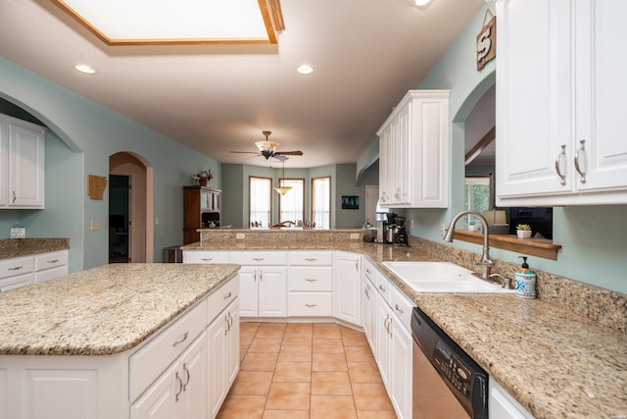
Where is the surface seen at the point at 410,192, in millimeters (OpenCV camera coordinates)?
(767, -131, 2416)

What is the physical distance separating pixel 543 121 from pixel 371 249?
2.23 m

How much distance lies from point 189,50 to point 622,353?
9.59ft

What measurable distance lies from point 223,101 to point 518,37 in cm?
309

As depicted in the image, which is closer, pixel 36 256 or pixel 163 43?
pixel 163 43

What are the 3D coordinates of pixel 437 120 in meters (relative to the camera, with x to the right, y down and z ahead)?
(0.96, -0.69, 2.38)

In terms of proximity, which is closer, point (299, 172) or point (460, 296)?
point (460, 296)

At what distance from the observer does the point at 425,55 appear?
2.47m

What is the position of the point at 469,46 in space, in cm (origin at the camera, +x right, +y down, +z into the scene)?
(105, -109, 206)

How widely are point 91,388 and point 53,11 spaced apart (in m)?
2.31

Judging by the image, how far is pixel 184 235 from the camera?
6109 mm

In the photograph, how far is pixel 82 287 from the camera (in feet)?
5.09

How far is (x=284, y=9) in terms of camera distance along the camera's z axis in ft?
6.26

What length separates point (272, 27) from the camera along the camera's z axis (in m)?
1.97

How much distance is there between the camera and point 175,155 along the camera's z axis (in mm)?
5789

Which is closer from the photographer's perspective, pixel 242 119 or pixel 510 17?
pixel 510 17

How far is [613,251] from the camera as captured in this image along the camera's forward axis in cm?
107

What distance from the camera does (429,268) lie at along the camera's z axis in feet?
7.32

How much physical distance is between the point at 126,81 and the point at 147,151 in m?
1.97

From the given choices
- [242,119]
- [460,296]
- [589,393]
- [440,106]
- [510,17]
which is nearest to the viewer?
[589,393]

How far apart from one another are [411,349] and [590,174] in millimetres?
1041

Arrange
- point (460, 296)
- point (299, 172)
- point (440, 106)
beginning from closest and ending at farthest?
point (460, 296) < point (440, 106) < point (299, 172)

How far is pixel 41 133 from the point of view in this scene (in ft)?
11.2
